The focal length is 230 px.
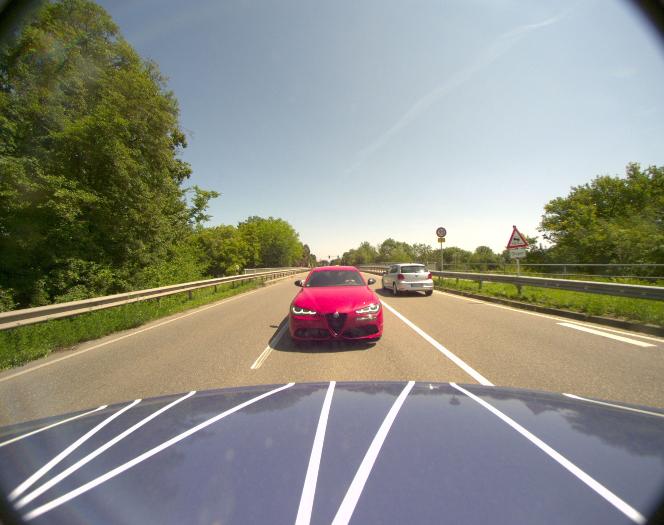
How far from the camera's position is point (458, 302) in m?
9.19

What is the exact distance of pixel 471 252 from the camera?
76.5 metres

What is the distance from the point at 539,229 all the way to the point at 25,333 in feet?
125

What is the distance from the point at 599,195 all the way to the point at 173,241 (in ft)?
118

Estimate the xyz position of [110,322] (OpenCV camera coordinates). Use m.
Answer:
(-5.29, 1.37, 5.54)

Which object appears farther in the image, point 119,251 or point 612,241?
point 612,241

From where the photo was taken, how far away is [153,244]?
1047cm

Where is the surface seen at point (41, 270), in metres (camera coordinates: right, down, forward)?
(-9.11, 0.18, 7.27)

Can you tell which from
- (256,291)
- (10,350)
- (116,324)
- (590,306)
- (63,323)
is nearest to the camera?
(10,350)

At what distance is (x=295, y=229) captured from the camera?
6799 cm

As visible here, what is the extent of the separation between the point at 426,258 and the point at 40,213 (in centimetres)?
7543

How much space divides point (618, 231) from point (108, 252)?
29.4 m

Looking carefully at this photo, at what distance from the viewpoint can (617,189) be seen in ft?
69.5

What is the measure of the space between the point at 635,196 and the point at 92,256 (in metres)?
36.4

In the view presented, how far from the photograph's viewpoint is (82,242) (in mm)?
8143

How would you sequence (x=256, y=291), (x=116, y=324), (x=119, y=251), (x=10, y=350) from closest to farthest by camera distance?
1. (x=10, y=350)
2. (x=116, y=324)
3. (x=119, y=251)
4. (x=256, y=291)

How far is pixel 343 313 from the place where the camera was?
416cm

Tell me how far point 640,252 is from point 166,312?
27.5 meters

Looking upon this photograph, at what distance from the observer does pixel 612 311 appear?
5.69m

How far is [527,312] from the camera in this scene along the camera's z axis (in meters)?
7.06

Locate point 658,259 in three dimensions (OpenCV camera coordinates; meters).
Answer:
(19.19, -0.35, 13.77)

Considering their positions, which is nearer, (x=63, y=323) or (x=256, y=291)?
(x=63, y=323)

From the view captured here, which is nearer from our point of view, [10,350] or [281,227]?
[10,350]
